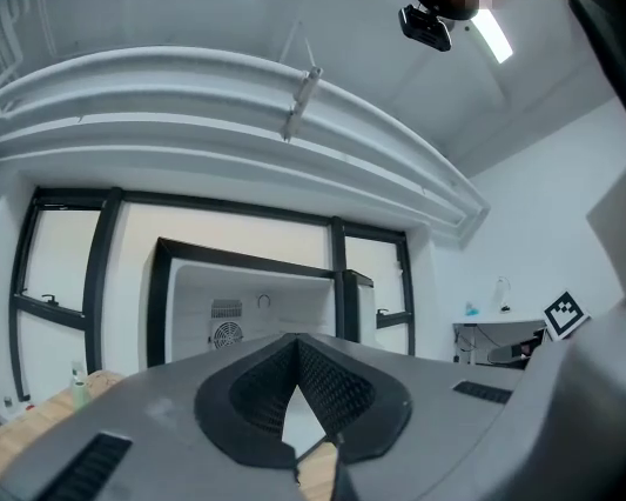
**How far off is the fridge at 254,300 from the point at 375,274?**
Around 133.4 centimetres.

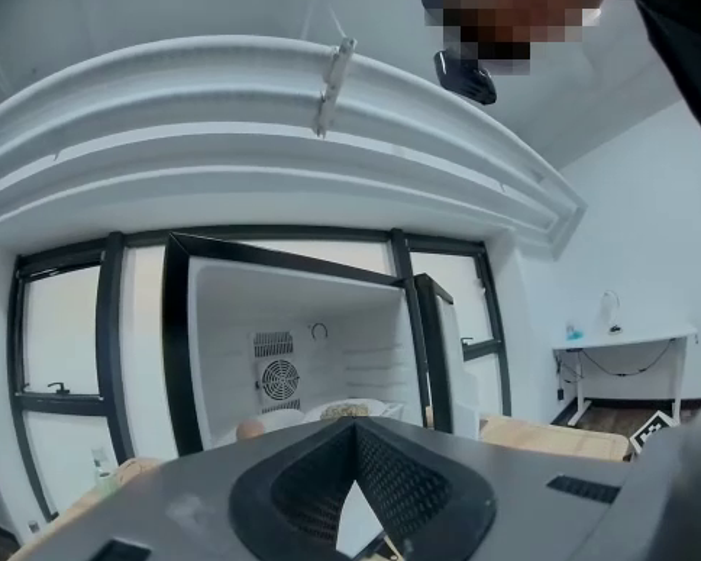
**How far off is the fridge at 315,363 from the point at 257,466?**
Around 44.0 centimetres.

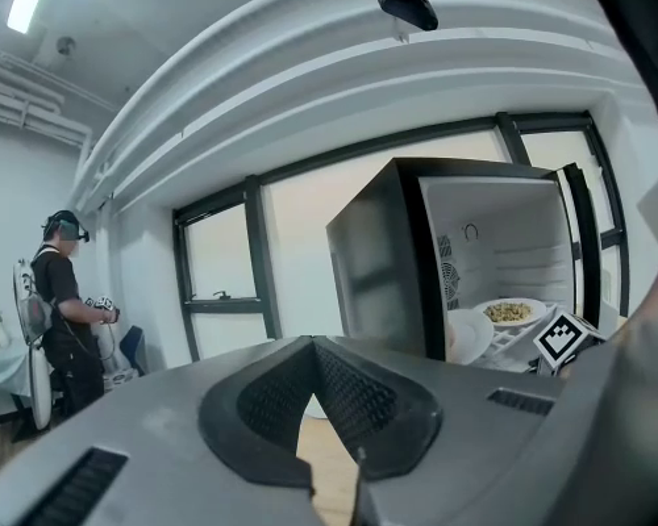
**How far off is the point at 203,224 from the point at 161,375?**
Around 165.9 centimetres.

